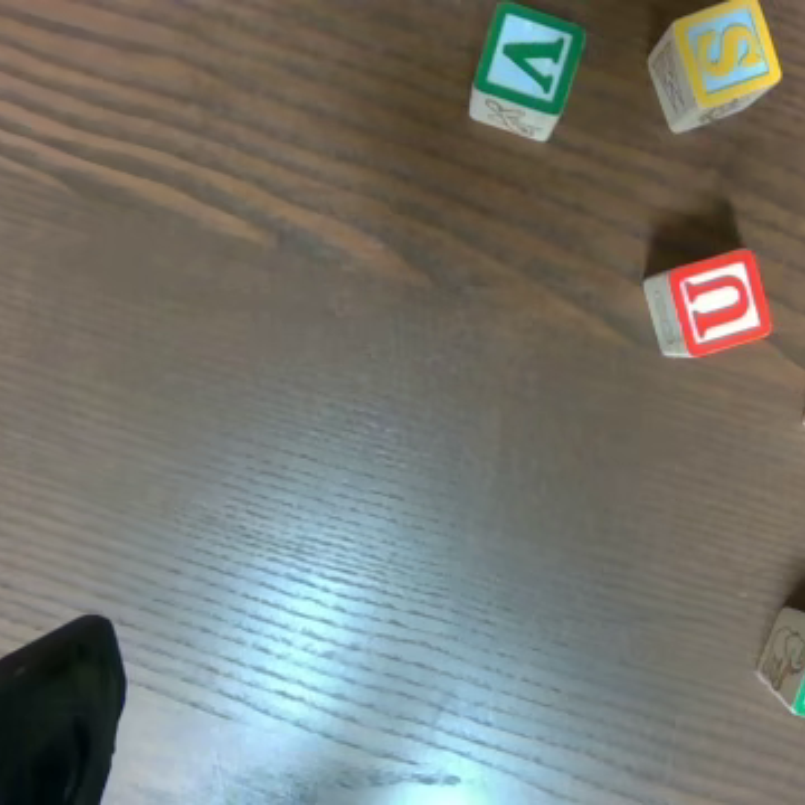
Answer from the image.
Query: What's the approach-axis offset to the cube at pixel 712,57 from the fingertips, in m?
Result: about 0.190 m
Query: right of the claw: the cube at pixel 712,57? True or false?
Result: true
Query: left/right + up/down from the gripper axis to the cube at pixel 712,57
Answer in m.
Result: right: 0.080 m and up: 0.070 m
